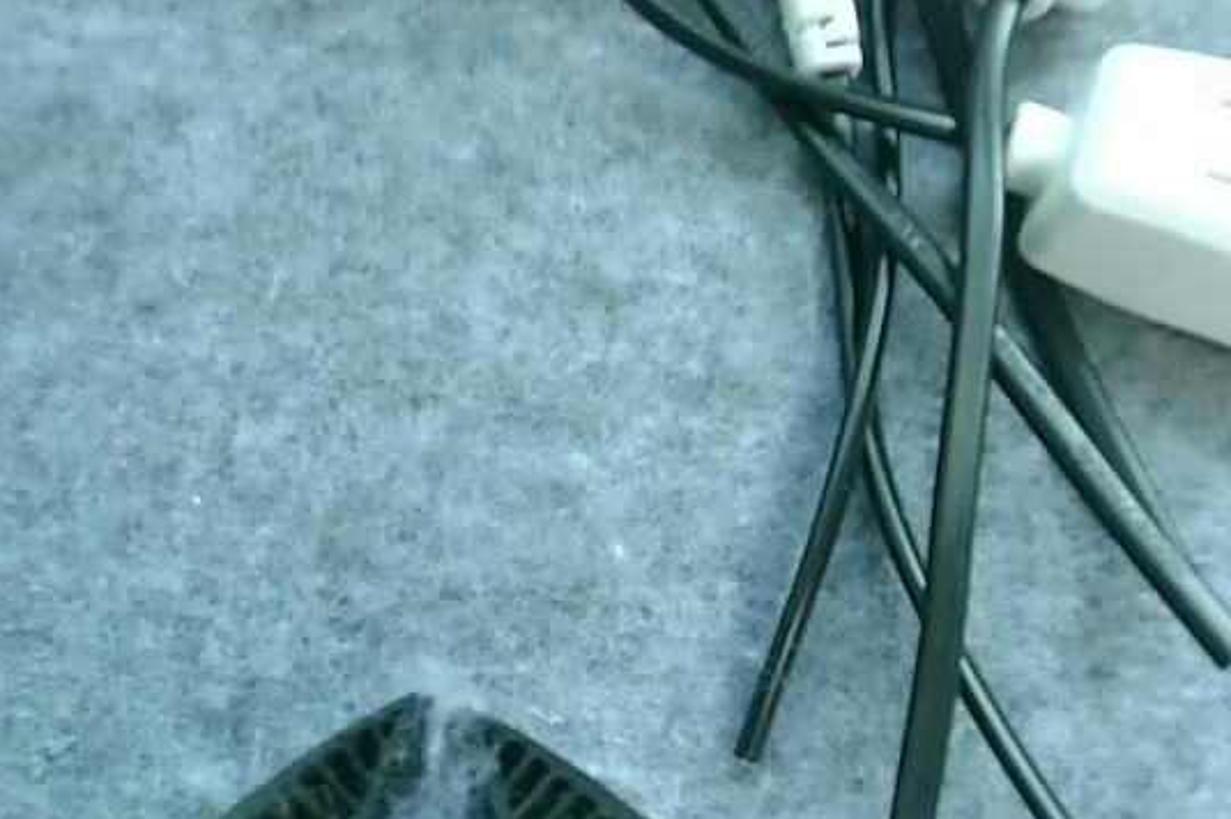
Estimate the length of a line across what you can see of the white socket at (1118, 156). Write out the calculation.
True size ≈ 3.4 cm
Edge pixels: (1118, 47), (1118, 307)
Apparent size = 307 - 47 = 260 px
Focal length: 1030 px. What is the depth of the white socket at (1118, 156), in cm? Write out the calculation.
Depth = focal length * true size / apparent size = 1030 * 3.4 / 260 = 13.5 cm
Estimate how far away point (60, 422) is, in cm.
15.3
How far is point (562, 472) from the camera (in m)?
0.151
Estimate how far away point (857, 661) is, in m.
0.146
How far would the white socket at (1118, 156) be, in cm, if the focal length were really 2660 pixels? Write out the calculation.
Depth = focal length * true size / apparent size = 2660 * 3.4 / 260 = 34.8 cm
